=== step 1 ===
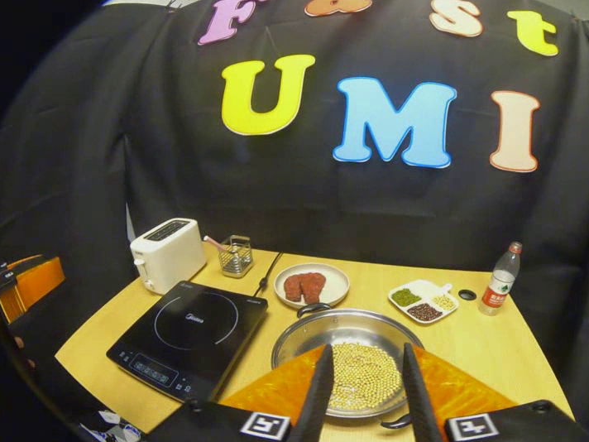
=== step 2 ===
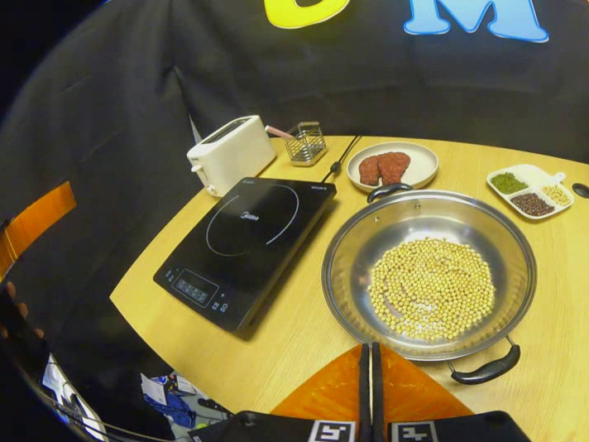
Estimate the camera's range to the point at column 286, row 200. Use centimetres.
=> 51.3cm.
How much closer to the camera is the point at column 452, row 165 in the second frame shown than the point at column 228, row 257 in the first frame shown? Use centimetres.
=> 28.2cm.
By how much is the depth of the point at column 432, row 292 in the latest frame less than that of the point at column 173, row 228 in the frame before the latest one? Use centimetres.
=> 47.1cm.
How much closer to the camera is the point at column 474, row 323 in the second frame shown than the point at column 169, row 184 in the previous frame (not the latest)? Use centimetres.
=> 80.3cm.
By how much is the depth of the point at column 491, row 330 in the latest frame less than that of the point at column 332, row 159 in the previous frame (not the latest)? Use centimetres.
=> 59.9cm.
